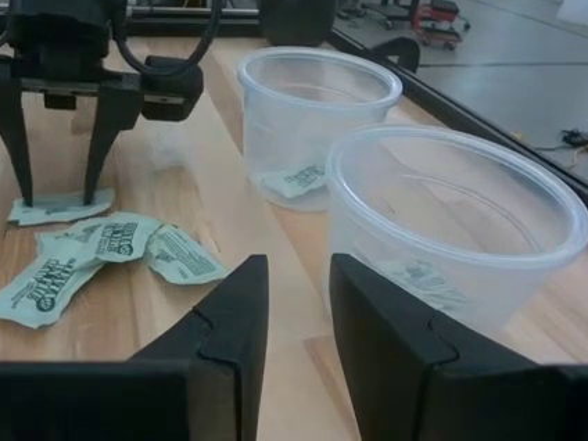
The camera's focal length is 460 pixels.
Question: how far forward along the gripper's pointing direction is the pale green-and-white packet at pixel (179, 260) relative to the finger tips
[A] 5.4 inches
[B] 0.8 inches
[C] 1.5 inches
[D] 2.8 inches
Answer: A

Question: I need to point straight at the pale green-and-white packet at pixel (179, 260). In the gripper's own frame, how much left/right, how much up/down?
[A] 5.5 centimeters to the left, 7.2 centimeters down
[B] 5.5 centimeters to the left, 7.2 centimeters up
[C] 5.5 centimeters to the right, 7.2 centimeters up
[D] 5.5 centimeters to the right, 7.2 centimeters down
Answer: A

